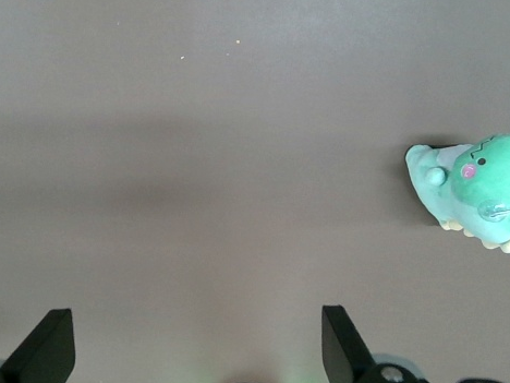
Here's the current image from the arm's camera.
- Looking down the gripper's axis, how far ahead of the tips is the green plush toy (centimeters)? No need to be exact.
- 29 cm.
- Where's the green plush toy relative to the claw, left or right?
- Right.
